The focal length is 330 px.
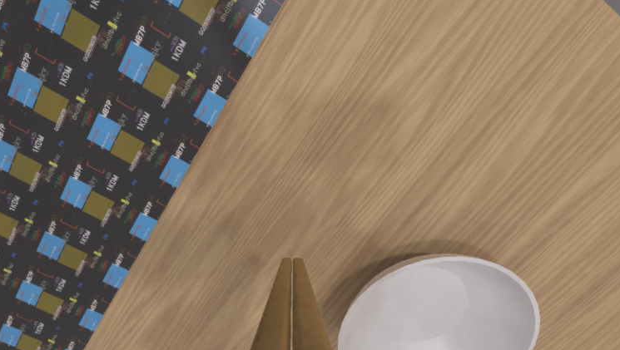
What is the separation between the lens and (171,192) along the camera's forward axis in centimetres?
103.5

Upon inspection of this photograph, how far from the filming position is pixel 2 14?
0.830 metres

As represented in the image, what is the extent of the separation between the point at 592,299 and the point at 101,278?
1313mm

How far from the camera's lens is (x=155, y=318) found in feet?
0.838

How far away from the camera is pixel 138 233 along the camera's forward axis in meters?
1.081

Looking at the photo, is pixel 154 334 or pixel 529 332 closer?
pixel 529 332

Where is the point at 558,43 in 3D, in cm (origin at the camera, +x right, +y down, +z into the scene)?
(14.4, -7.7, 19.8)

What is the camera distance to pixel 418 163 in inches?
8.67

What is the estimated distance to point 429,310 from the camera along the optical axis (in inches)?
10.25

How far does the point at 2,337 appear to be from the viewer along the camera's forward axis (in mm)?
1209

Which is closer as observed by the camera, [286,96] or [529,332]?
[286,96]

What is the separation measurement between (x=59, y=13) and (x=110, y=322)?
93.8cm

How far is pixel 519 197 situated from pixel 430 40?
0.125 meters

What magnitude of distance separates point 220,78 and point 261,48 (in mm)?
790

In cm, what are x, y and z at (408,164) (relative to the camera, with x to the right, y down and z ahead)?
(6.4, -0.7, 22.0)

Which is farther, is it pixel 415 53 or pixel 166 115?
pixel 166 115

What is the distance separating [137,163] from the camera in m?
0.995
